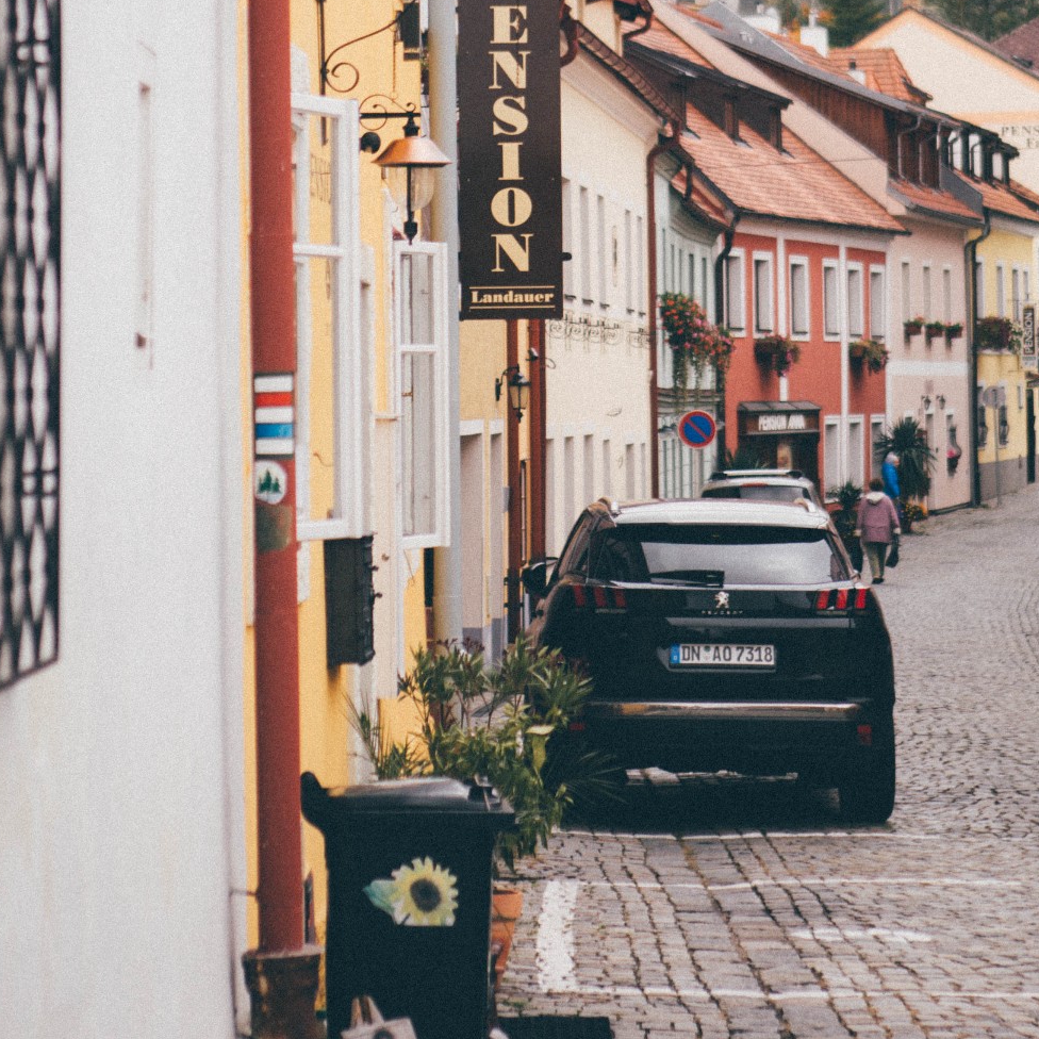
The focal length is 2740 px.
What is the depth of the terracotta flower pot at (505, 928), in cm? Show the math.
Edge pixels: (501, 885), (499, 984)
True size ≈ 31.6 cm
Size in pixels = √((501 - 499)² + (984 - 885)²) = 99 px
Depth = focal length · true size / size in pixels = 2740 · 31.6 / 99 = 874.6 cm
